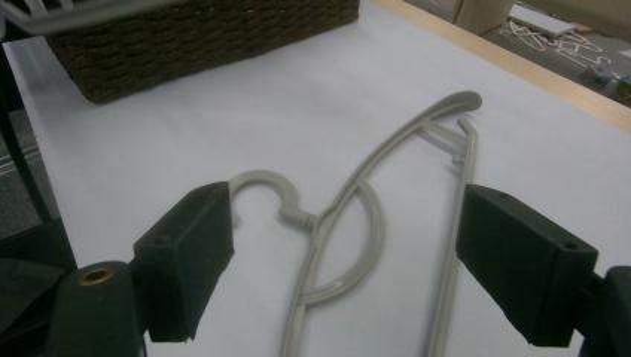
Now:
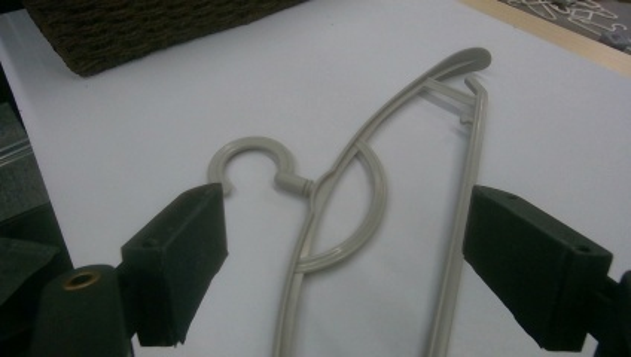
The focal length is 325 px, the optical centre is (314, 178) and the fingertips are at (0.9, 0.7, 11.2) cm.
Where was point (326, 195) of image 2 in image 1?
[327, 230]
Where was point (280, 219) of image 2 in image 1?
[283, 252]
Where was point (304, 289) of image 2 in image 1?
[306, 321]
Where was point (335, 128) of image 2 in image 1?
[336, 164]
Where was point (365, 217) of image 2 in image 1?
[363, 252]
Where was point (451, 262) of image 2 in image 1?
[445, 286]
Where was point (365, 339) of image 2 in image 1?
out of view
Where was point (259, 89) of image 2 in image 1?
[265, 123]
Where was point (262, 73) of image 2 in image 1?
[268, 107]
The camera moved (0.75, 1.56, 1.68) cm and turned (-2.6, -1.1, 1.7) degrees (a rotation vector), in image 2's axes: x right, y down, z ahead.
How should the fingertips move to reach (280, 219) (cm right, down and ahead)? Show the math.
Same point in image 1: (283, 252)
Lens distortion: small
With the camera's turn undone = (283, 252) rotated by (2.6, 1.1, -1.7) degrees = (292, 237)
Shift in y = 237 - 219 = 18 px
Pixels from centre = 237 - 178 = 59 px
Depth = (focal length * move down - pixels from centre * move ahead) / shift = (325 * 1.56 - 59 * 1.68) / 18 = (507 - 99.12) / 18 = 407.88 / 18 = 22.7 cm
Right of the camera = (x - centre x) * depth / focal length = (280 - 314) * 22.7 / 325 = -2.4 cm
Down from the camera = (y - centre y) * depth / focal length = (219 - 178) * 22.7 / 325 = 2.9 cm
From the fingertips = (right, down, depth) - fingertips = (-2.4, 2.9, 22.7) - (0.9, 0.7, 11.2) = (-3.3, 2.2, 11.5) cm
Between the fingers? no
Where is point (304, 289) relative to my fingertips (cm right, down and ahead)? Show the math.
Same point in image 1: (306, 321)
Lens distortion: small
With the camera's turn undone = (306, 321) rotated by (2.6, 1.1, -1.7) degrees = (316, 304)
Shift in y = 304 - 289 = 15 px
Pixels from centre = 304 - 178 = 126 px
Depth = (focal length * move down - pixels from centre * move ahead) / shift = (325 * 1.56 - 126 * 1.68) / 15 = (507 - 211.68) / 15 = 295.32 / 15 = 19.7 cm
Right of the camera = (x - centre x) * depth / focal length = (304 - 314) * 19.7 / 325 = -0.6 cm
Down from the camera = (y - centre y) * depth / focal length = (289 - 178) * 19.7 / 325 = 6.7 cm
From the fingertips = (right, down, depth) - fingertips = (-0.6, 6.7, 19.7) - (0.9, 0.7, 11.2) = (-1.5, 6.0, 8.5) cm
Between the fingers? no
